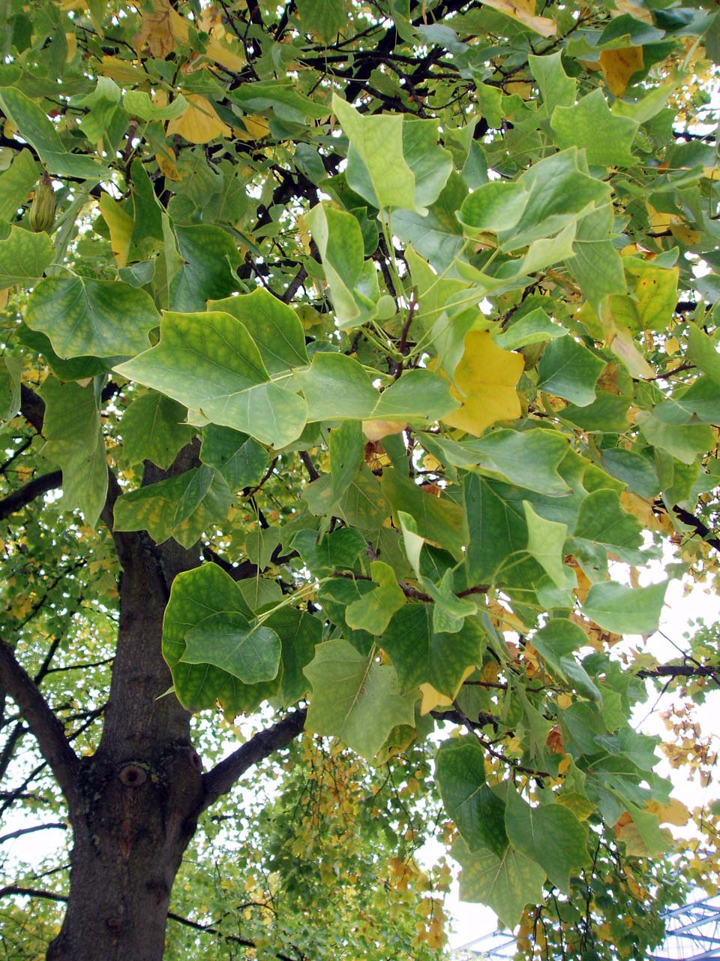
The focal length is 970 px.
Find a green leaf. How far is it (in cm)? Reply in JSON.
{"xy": [219, 377], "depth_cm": 74.2}
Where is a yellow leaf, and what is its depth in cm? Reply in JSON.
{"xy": [485, 384], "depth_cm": 79.8}
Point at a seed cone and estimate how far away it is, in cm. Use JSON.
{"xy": [42, 206], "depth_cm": 110.7}
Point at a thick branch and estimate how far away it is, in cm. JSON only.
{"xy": [252, 755], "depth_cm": 254.5}
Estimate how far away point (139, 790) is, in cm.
220.1
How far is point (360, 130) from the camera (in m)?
0.76
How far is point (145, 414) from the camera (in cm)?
117.2
